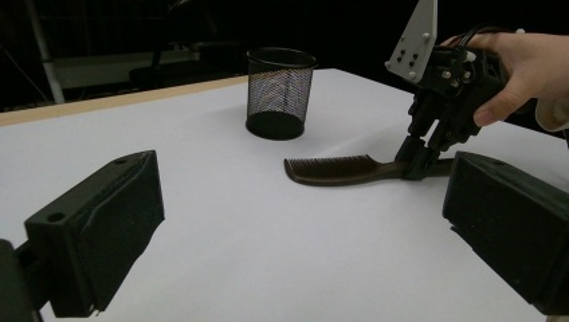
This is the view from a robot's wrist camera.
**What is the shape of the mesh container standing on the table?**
The mesh container is roughly cylindrical, with an open circular top.

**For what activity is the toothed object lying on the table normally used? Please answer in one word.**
Grooming

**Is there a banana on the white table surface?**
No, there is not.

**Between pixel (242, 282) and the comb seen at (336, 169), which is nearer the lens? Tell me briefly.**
Pixel (242, 282).

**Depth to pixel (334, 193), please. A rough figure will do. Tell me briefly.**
Estimated at 301 millimetres.

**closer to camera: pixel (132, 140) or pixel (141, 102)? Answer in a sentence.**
Pixel (132, 140) is closest.

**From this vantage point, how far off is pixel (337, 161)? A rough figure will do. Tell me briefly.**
340 millimetres from the camera.

